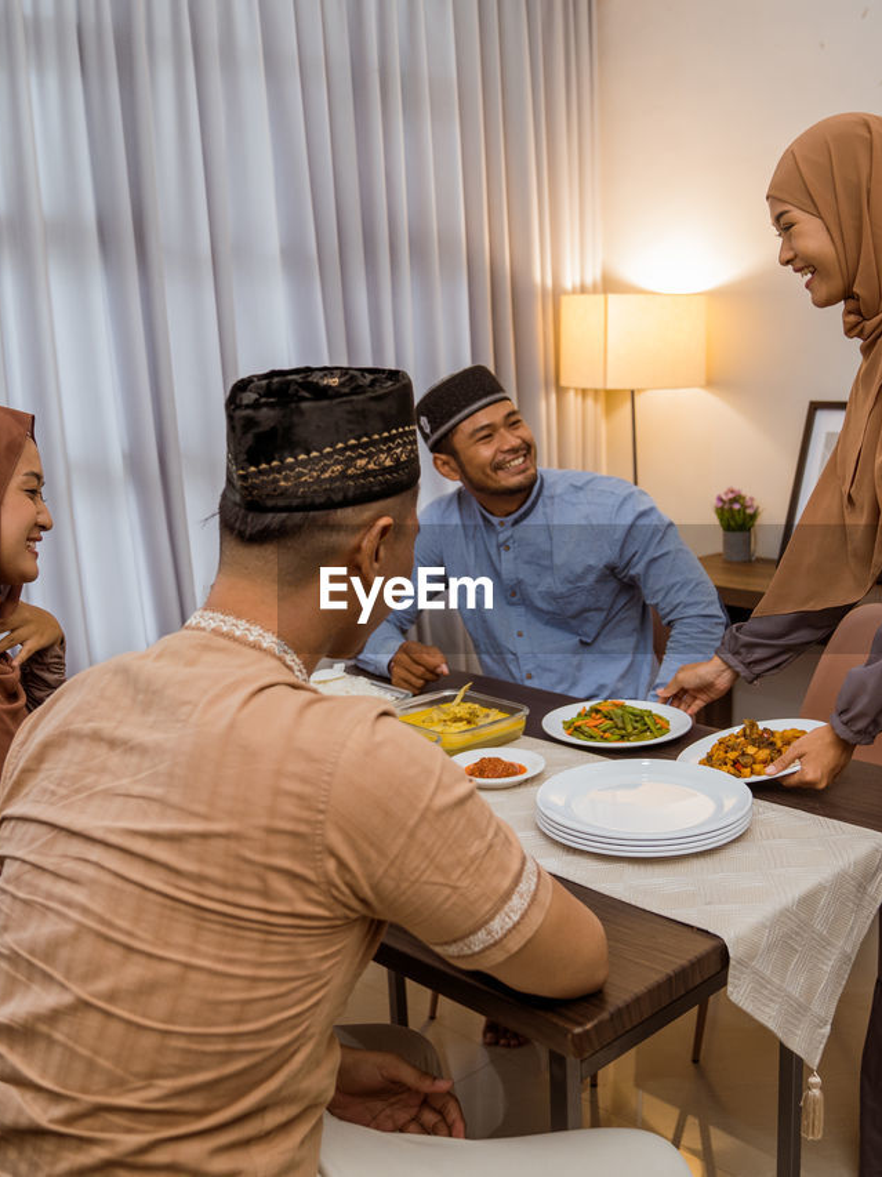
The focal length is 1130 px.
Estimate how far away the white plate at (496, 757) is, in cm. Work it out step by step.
Edge pixels: (455, 763), (542, 755)
Actual size ≈ 13.7 cm
Size in pixels = √((542 - 455)² + (763 - 755)²) = 87 px
Distance from the camera = focal length · actual size / size in pixels = 1130 · 13.7 / 87 = 177.9 cm
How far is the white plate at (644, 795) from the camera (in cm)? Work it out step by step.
Edge pixels: (536, 800), (753, 800)
Actual size ≈ 30.1 cm
Size in pixels = 753 - 536 = 217 px
Distance from the camera = focal length · actual size / size in pixels = 1130 · 30.1 / 217 = 156.7 cm
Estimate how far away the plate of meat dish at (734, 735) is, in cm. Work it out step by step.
Edge pixels: (677, 760), (824, 724)
Actual size ≈ 23.5 cm
Size in pixels = √((824 - 677)² + (760 - 724)²) = 151 px
Distance from the camera = focal length · actual size / size in pixels = 1130 · 23.5 / 151 = 175.9 cm
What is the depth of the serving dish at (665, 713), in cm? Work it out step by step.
Edge pixels: (541, 724), (692, 724)
Actual size ≈ 25.8 cm
Size in pixels = 692 - 541 = 151 px
Distance from the camera = focal length · actual size / size in pixels = 1130 · 25.8 / 151 = 193.1 cm
